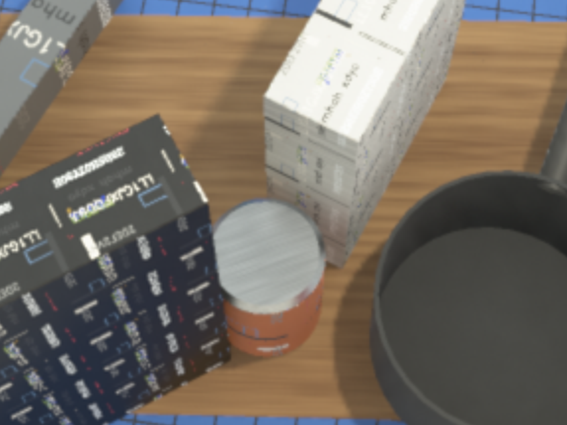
Report the depth value at the spot at pixel column 172, row 325.
Answer: Approx. 76.6 centimeters
If I'm looking through this camera, how far away is the spot at pixel column 200, row 340?
Answer: Approx. 82.3 centimeters
Where along the depth axis is the spot at pixel column 166, row 60, counting from the camera?
Answer: Approx. 98.2 centimeters
How far is the spot at pixel column 68, row 172 from me, looking through this camera?
Answer: Approx. 63.1 centimeters
please estimate depth for the spot at pixel column 512, row 344
Answer: Approx. 90.2 centimeters
the depth at the spot at pixel column 240, row 277?
Answer: Approx. 80.8 centimeters
